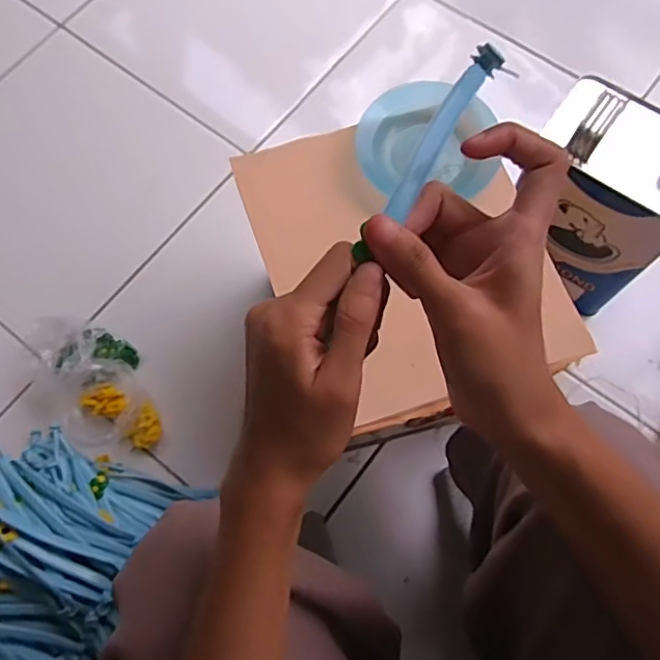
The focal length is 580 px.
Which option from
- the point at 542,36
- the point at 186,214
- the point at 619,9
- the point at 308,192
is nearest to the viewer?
the point at 308,192

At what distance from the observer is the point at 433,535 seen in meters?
0.660

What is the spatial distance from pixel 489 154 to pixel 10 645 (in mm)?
620

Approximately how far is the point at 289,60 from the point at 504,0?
0.670 metres

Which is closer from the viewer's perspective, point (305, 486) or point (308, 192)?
point (305, 486)

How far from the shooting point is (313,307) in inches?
9.60

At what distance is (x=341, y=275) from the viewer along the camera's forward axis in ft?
0.807

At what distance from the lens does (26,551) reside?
552mm

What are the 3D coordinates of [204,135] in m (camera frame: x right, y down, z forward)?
(-0.185, -0.288, 0.865)

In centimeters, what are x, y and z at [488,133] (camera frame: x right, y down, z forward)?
(6.3, -7.8, 23.3)

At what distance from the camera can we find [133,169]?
0.874 meters

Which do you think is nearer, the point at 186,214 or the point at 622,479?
the point at 622,479

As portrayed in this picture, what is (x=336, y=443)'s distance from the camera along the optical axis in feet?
0.823

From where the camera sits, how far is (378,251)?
24.2 cm

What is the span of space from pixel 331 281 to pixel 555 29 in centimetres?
140.2

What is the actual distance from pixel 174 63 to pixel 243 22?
13.9cm

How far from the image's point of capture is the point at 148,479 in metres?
0.685

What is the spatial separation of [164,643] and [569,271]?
57.4 cm

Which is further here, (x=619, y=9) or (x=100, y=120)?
(x=619, y=9)

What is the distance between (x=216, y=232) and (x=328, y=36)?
458mm

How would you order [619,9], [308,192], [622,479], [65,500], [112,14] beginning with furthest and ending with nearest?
[619,9]
[112,14]
[65,500]
[308,192]
[622,479]

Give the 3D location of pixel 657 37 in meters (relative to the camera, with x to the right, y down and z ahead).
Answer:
(0.671, -0.598, 1.198)

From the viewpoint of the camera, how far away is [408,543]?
0.662 m
